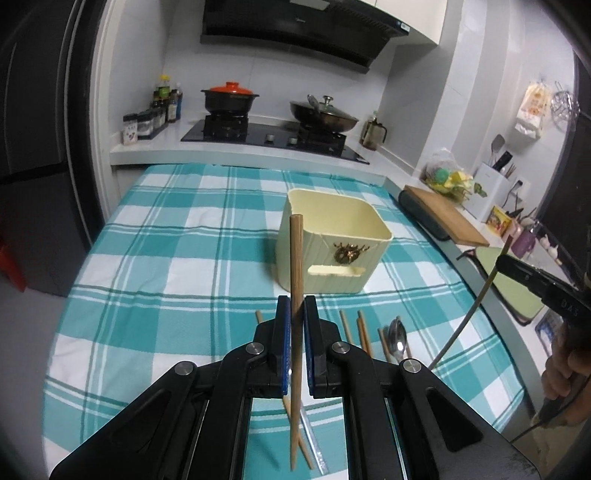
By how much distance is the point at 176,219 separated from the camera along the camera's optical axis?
17.44 inches

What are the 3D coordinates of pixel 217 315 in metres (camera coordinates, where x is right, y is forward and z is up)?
(-0.111, 0.301, -0.107)

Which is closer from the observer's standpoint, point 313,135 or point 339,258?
point 339,258

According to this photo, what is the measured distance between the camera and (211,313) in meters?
0.301

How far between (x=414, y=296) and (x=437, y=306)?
6.0 cm

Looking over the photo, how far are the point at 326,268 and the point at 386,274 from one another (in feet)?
0.611

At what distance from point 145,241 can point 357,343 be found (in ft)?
1.353

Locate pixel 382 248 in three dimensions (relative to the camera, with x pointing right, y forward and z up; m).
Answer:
(0.131, 0.332, -0.012)

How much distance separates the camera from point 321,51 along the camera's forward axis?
858 millimetres

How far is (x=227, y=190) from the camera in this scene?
0.575 metres

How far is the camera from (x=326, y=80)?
1044 mm

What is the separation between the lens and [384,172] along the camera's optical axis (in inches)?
34.38

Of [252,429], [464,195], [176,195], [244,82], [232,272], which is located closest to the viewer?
[252,429]

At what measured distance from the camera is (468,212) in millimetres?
837

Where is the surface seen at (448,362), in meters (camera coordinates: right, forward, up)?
(0.272, 0.299, -0.216)

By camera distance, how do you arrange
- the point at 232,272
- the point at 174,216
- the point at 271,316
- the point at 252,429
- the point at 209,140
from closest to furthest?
the point at 252,429
the point at 271,316
the point at 232,272
the point at 174,216
the point at 209,140

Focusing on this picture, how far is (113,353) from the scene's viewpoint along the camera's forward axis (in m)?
0.202

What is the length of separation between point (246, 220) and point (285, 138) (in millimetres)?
581

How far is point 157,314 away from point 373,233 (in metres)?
0.373

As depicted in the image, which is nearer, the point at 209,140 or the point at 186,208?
the point at 186,208

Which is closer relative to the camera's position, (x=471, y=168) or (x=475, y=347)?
(x=475, y=347)

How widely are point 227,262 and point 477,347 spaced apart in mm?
534

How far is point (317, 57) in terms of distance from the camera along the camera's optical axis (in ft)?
3.104
